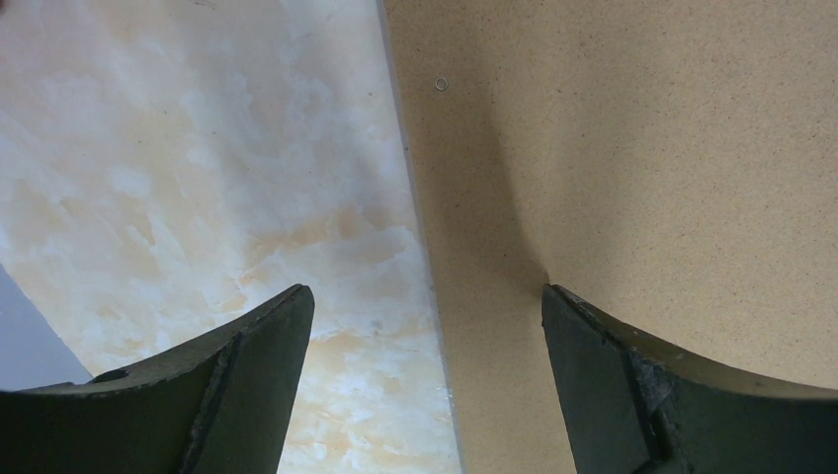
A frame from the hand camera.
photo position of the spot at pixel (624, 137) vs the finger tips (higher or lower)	higher
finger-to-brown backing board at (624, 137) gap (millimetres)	80
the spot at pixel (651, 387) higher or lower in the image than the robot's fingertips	lower
